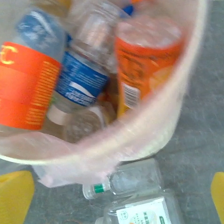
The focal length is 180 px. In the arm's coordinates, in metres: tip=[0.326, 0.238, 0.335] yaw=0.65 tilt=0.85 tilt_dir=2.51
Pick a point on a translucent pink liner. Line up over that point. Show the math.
Translucent pink liner: at (110, 155)
Where the gripper would land: (169, 178)
Error right in the picture ≈ -0.021 m
Error up in the picture ≈ 0.017 m
Picture right, in the arm's axes = (cos(yaw), sin(yaw)) = (cos(0.65), sin(0.65)) = (0.796, 0.605)
Picture up, in the arm's axes = (-sin(yaw), cos(yaw)) = (-0.605, 0.796)
Move = error right · picture right + error up · picture up = -0.021 · (0.796, 0.605) + 0.017 · (-0.605, 0.796) = (-0.027, 0.001) m
New position = tip + move = (0.326, 0.238) + (-0.027, 0.001) = (0.299, 0.239) m
Distance to move = √((-0.027)² + 0.001²) = 0.027 m
Lined up to begin with (within 0.02 m)? 0.027 ≥ 0.02, so no
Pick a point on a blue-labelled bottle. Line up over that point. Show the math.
Blue-labelled bottle: at (81, 79)
Where the gripper would land: (169, 178)
Error right in the picture ≈ -0.073 m
Error up in the picture ≈ 0.108 m
Picture right, in the arm's axes = (cos(yaw), sin(yaw)) = (cos(0.65), sin(0.65)) = (0.796, 0.605)
Picture up, in the arm's axes = (-sin(yaw), cos(yaw)) = (-0.605, 0.796)
Move = error right · picture right + error up · picture up = -0.073 · (0.796, 0.605) + 0.108 · (-0.605, 0.796) = (-0.123, 0.042) m
New position = tip + move = (0.326, 0.238) + (-0.123, 0.042) = (0.203, 0.280) m
Distance to move = √((-0.123)² + 0.042²) = 0.130 m
Lined up to begin with (within 0.02 m)? 0.130 ≥ 0.02, so no
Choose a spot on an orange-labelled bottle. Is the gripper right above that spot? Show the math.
Orange-labelled bottle: at (19, 84)
Where the gripper would land: (169, 178)
Error right in the picture ≈ -0.108 m
Error up in the picture ≈ 0.082 m
Picture right, in the arm's axes = (cos(yaw), sin(yaw)) = (cos(0.65), sin(0.65)) = (0.796, 0.605)
Picture up, in the arm's axes = (-sin(yaw), cos(yaw)) = (-0.605, 0.796)
Move = error right · picture right + error up · picture up = -0.108 · (0.796, 0.605) + 0.082 · (-0.605, 0.796) = (-0.136, 0.000) m
New position = tip + move = (0.326, 0.238) + (-0.136, 0.000) = (0.190, 0.238) m
Distance to move = √((-0.136)² + 0.000²) = 0.136 m
Lined up (within 0.02 m)? 0.136 ≥ 0.02, so no
